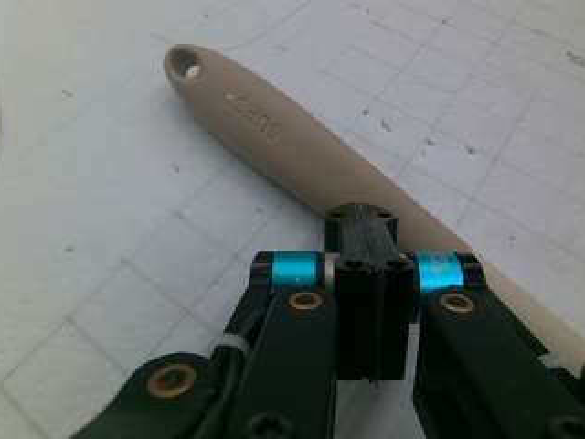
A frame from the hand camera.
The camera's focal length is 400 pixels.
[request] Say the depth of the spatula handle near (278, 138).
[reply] About 10.1 centimeters.
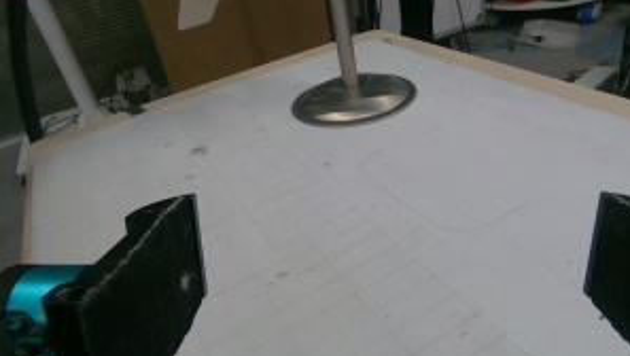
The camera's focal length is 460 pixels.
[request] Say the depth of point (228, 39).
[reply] About 206.7 centimeters.
